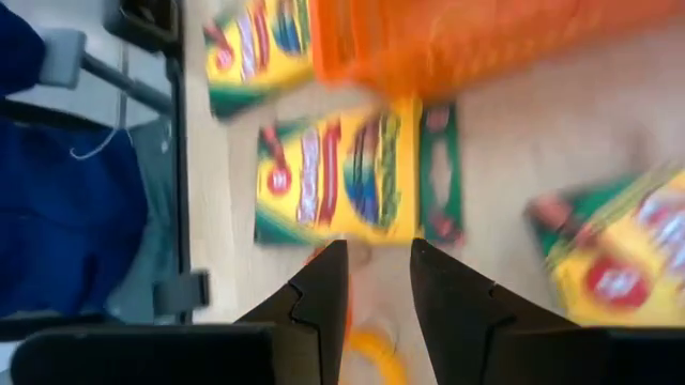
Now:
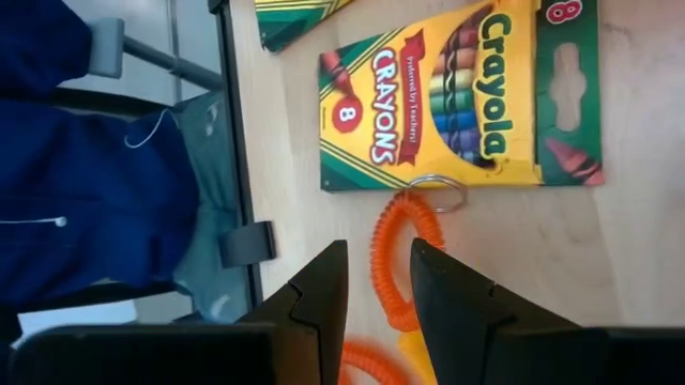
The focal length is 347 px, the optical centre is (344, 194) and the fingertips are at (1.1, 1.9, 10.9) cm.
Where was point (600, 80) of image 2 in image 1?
[462, 170]
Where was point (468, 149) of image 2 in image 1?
[370, 214]
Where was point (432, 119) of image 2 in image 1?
[345, 190]
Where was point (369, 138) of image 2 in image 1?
[296, 202]
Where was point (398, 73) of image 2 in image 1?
[321, 151]
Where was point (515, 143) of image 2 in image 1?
[403, 211]
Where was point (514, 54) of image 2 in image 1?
[403, 145]
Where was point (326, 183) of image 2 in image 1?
[259, 237]
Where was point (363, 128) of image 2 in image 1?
[291, 193]
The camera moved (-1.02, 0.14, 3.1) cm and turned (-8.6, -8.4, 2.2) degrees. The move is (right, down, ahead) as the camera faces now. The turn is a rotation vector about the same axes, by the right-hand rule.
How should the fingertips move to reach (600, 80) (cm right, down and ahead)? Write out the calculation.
In image 1: (462, 170)
Lens distortion: small
Without the rotation = (462, 170) rotated by (8.6, 8.4, -2.2) degrees = (524, 107)
Parallax in x = 524 − 600 = -76 px
Pixels from centre = 524 − 344 = 180 px
Depth = (focal length × move right − pixels from centre × move ahead) / parallax = (347 × (-1.02) − 180 × 3.1) / (-76) = (-353.94 − 558) / (-76) = -911.94 / (-76) = 12.0 cm
Right of the camera ≈ 9.0 cm
Down from the camera ≈ -4.0 cm
Offset = (right, down, depth) − fingertips = (9.0, -4.0, 12.0) − (1.1, 1.9, 10.9) = (7.9, -5.9, 1.1) cm
Would the fingertips close on that exact spot? no
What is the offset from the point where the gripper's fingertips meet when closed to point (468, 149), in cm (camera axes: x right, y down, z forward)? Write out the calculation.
In image 1: (370, 214)
Lens distortion: small
Without the rotation = (370, 214) rotated by (8.6, 8.4, -2.2) degrees = (422, 160)
Parallax in x = 422 − 468 = -46 px
Pixels from centre = 422 − 344 = 78 px
Depth = (focal length × move right − pixels from centre × move ahead) / parallax = (347 × (-1.02) − 78 × 3.1) / (-46) = (-353.94 − 241.8) / (-46) = -595.74 / (-46) = 13.0 cm
Right of the camera = (x − centre x) × depth / focal length = (468 − 344) × 13.0 / 347 = 4.6 cm
Down from the camera = (y − centre y) × depth / focal length = (149 − 194) × 13.0 / 347 = -1.7 cm
Offset = (right, down, depth) − fingertips = (4.6, -1.7, 13.0) − (1.1, 1.9, 10.9) = (3.5, -3.6, 2.1) cm
Would the fingertips close on that exact spot? no
